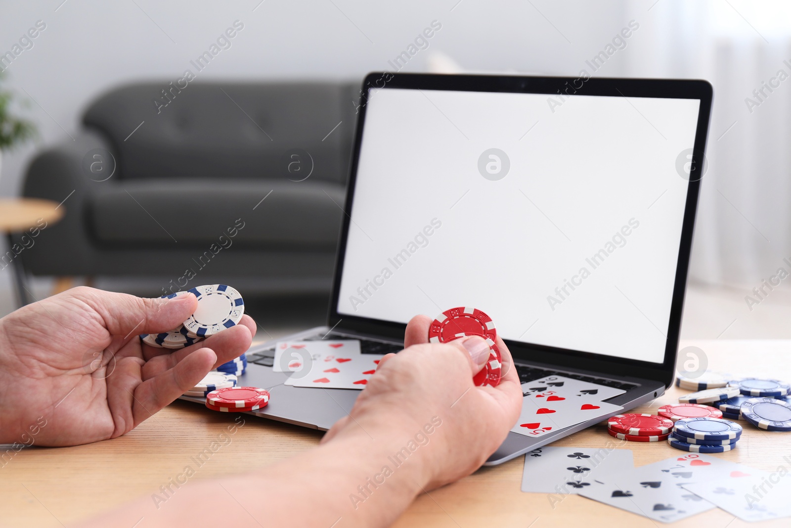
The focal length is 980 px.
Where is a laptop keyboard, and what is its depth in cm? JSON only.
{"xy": [390, 346], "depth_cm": 78.4}
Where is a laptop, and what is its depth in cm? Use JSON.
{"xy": [517, 227], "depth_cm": 75.2}
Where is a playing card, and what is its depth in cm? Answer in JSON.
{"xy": [663, 488], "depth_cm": 53.3}
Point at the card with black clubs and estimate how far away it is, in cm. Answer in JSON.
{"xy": [572, 468], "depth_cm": 55.7}
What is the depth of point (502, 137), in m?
0.770
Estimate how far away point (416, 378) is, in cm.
53.1
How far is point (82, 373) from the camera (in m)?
0.637
